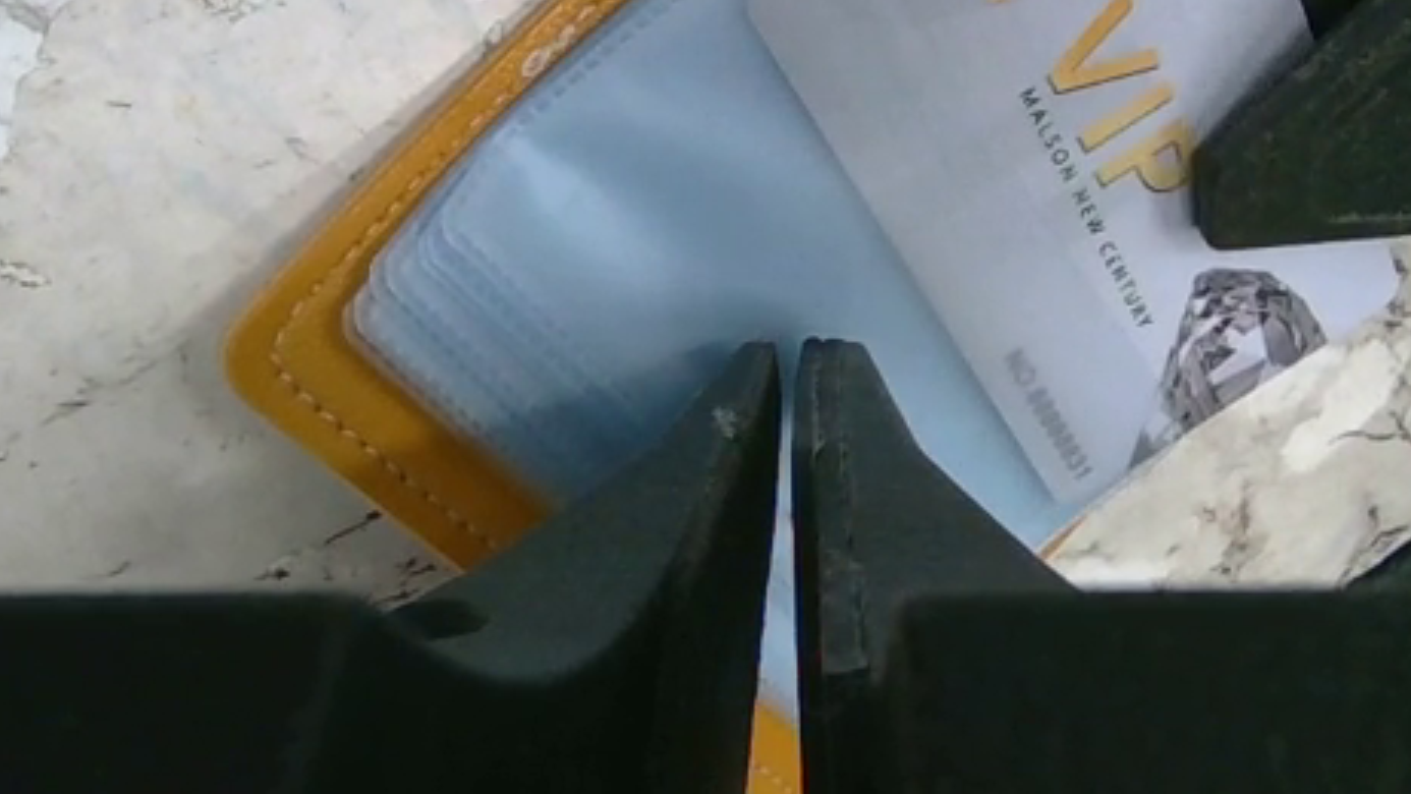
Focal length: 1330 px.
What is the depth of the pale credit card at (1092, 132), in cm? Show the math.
True span ≈ 5.5 cm
Endpoints: (902, 253), (1300, 1)
Span in the image = √((1300 - 902)² + (253 - 1)²) = 471 px
Depth = focal length · true span / span in the image = 1330 · 5.5 / 471 = 15.5 cm
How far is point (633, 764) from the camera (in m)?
0.06
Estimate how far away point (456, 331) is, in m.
0.13
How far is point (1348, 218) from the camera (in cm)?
15.1
